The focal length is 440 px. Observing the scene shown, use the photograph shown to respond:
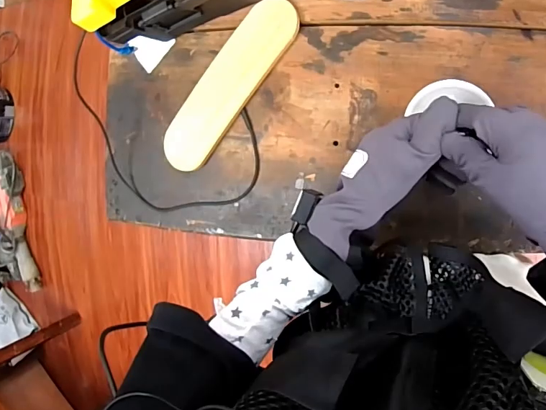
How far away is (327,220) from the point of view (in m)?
0.390

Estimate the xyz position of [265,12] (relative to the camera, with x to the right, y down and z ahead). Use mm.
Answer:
(-19, -268, 583)

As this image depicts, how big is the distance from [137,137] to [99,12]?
254 mm

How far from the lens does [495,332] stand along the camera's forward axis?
26.0 cm

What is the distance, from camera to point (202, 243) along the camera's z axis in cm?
160.2

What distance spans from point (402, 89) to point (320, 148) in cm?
13.6

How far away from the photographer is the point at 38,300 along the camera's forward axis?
1.921 m

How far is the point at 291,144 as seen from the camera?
2.001 ft

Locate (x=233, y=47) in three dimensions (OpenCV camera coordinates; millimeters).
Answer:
(-63, -221, 606)

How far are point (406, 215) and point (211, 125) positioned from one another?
0.997 ft

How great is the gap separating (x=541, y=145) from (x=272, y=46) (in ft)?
1.302

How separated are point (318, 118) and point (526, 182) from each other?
33.1 centimetres

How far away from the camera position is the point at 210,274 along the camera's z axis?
159.3 cm

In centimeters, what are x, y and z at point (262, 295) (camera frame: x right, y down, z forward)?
(-1.1, 8.0, 39.2)

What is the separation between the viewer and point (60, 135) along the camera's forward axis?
1.750m

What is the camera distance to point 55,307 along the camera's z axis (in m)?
1.940

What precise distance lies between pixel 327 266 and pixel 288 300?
1.84 inches

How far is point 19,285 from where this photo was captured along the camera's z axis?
1.932 meters
